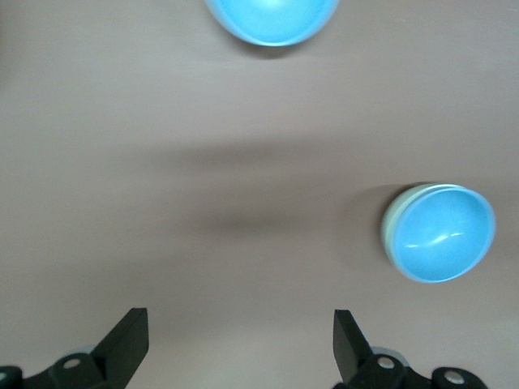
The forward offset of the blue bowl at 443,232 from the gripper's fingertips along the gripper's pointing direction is 289 mm.
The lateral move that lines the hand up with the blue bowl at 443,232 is 274 mm right.
